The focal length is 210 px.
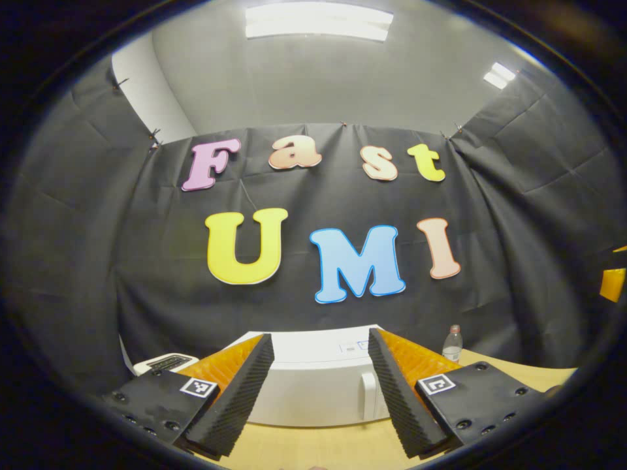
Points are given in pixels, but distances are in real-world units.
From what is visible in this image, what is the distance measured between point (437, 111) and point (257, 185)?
96.40 inches

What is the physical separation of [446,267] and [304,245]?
2.093ft

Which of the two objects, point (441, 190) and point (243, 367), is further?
point (441, 190)

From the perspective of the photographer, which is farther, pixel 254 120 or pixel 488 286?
pixel 254 120

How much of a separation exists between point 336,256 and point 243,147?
813mm

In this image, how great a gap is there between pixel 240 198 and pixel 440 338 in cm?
113.1

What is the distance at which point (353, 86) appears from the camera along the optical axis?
174.8cm

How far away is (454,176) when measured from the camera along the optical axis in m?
0.994

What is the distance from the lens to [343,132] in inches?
42.10

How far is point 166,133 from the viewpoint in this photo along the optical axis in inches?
64.70

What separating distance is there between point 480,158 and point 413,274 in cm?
92.7

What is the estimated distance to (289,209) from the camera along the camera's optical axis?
86.8 cm

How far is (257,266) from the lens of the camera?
2.498 feet

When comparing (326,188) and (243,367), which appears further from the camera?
(326,188)

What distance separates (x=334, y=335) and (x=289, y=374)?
245 millimetres

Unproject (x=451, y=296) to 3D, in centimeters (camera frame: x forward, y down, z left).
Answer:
(73.5, 30.5, -60.6)

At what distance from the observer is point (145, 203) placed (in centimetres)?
80.8

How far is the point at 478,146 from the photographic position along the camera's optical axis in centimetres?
87.7

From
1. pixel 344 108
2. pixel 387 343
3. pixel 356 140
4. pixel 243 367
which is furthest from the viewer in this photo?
pixel 344 108

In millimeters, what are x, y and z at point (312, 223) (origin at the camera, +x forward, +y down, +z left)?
(847, -53, 4)

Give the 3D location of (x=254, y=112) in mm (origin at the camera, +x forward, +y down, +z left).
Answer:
(2165, -1774, 759)

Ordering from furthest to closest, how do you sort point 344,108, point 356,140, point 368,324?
point 344,108 → point 356,140 → point 368,324

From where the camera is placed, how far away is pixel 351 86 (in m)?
1.750
